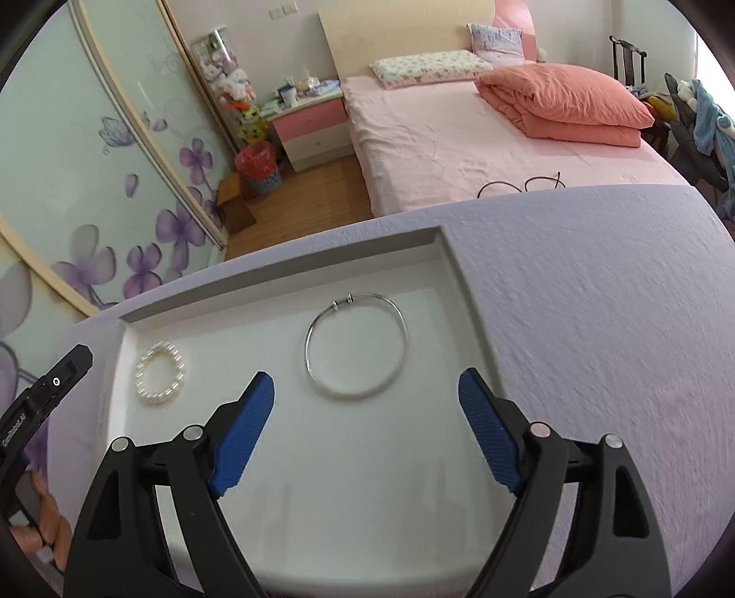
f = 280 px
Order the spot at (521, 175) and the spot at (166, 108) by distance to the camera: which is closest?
the spot at (521, 175)

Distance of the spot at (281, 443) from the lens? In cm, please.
approximately 15.8 centimeters

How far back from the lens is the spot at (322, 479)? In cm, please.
approximately 14.1 centimeters

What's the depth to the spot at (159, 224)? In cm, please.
approximately 97.9 centimeters

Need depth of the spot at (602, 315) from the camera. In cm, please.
approximately 15.3 centimeters

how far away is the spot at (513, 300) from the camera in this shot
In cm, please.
approximately 17.8 centimeters

